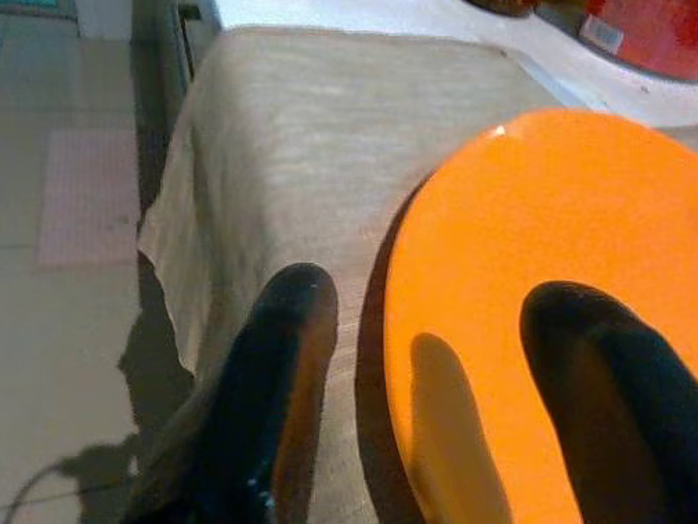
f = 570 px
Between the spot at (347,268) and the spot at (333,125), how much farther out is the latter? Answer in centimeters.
5.9
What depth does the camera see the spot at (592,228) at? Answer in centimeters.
19.8
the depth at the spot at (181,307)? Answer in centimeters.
29.7
